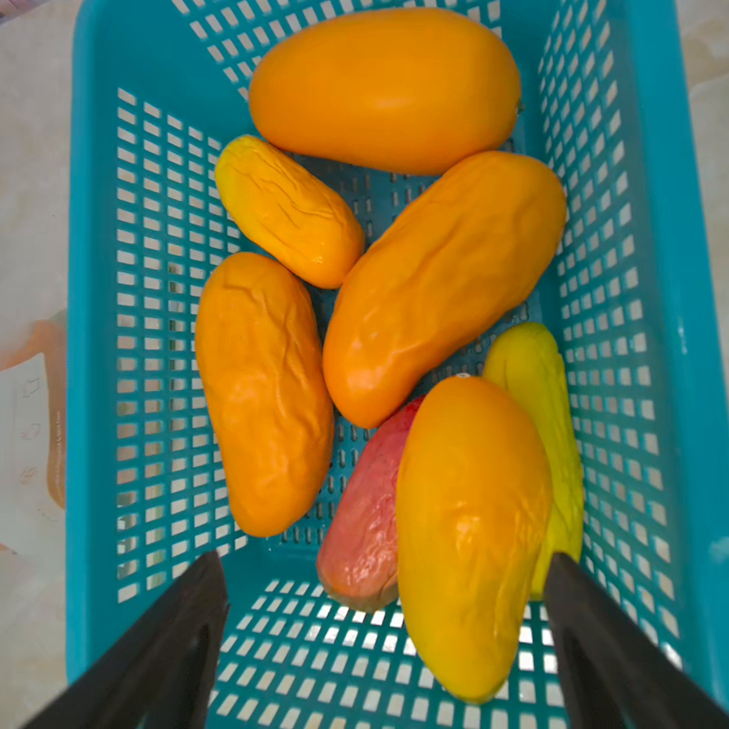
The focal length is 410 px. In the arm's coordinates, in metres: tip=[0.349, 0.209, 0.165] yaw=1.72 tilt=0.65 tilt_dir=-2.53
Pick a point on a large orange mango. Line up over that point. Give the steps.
Large orange mango: pixel (386, 89)
Going straight down, the gripper lands at: (440, 520)
Offset right in the image: about -0.029 m
Offset up in the image: about 0.172 m
Image right, in the arm's axes = (cos(yaw), sin(yaw)) = (cos(1.72), sin(1.72)) = (-0.149, 0.989)
Image up, in the arm's axes = (-sin(yaw), cos(yaw)) = (-0.989, -0.149)
Move = offset right * image right + offset up * image up = -0.029 * (-0.149, 0.989) + 0.172 * (-0.989, -0.149) = (-0.166, -0.054) m
Target = tip + move = (0.349, 0.209) + (-0.166, -0.054) = (0.183, 0.155) m
Length of the move = sqrt((-0.166)^2 + (-0.054)^2) = 0.175 m
Already lined up (within 0.02 m)? 0.175 >= 0.02, so no
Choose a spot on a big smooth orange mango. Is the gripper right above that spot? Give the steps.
Big smooth orange mango: pixel (256, 340)
Going straight down, the gripper lands at: (440, 520)
Offset right in the image: about -0.103 m
Offset up in the image: about 0.067 m
Image right, in the arm's axes = (cos(yaw), sin(yaw)) = (cos(1.72), sin(1.72)) = (-0.149, 0.989)
Image up, in the arm's axes = (-sin(yaw), cos(yaw)) = (-0.989, -0.149)
Move = offset right * image right + offset up * image up = -0.103 * (-0.149, 0.989) + 0.067 * (-0.989, -0.149) = (-0.051, -0.112) m
Target = tip + move = (0.349, 0.209) + (-0.051, -0.112) = (0.298, 0.097) m
Length of the move = sqrt((-0.051)^2 + (-0.112)^2) = 0.123 m
Lined up (within 0.02 m)? 0.123 >= 0.02, so no
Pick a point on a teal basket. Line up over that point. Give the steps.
Teal basket: pixel (317, 664)
Going straight down, the gripper lands at: (440, 520)
Offset right in the image: about -0.069 m
Offset up in the image: about -0.079 m
Image right, in the arm's axes = (cos(yaw), sin(yaw)) = (cos(1.72), sin(1.72)) = (-0.149, 0.989)
Image up, in the arm's axes = (-sin(yaw), cos(yaw)) = (-0.989, -0.149)
Move = offset right * image right + offset up * image up = -0.069 * (-0.149, 0.989) + (-0.079) * (-0.989, -0.149) = (0.088, -0.056) m
Target = tip + move = (0.349, 0.209) + (0.088, -0.056) = (0.437, 0.153) m
Length of the move = sqrt(0.088^2 + (-0.056)^2) = 0.104 m
Already lined up (within 0.02 m)? 0.104 >= 0.02, so no
